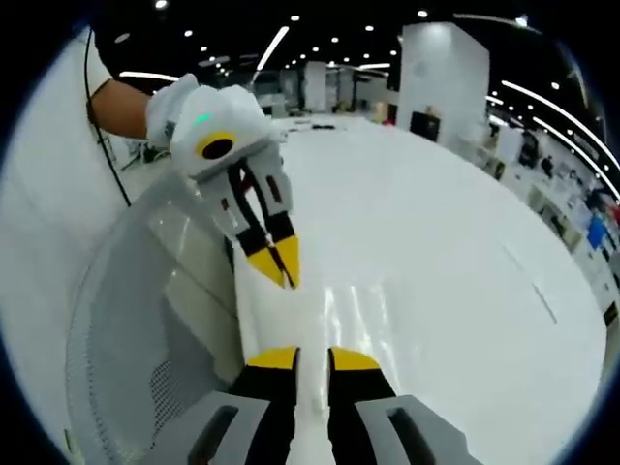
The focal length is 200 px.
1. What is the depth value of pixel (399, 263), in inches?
~12.3 in
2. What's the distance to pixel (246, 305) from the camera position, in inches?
~10.2 in
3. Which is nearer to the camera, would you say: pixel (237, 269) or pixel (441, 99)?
pixel (237, 269)
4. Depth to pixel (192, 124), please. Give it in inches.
~3.7 in
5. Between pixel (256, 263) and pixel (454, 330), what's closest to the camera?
pixel (256, 263)
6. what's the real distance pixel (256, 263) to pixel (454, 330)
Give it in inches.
~10.8 in
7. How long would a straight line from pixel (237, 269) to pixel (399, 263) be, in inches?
~10.1 in
